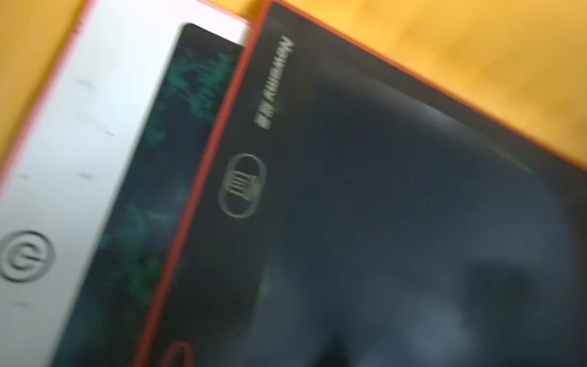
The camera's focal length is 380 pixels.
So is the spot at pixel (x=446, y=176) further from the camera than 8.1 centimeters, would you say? yes
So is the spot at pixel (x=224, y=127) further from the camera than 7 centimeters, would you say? yes
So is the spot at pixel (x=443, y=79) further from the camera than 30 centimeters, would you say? no
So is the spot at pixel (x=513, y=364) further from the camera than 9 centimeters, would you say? yes
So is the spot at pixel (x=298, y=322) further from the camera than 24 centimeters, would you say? no
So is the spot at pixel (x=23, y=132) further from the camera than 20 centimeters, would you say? no
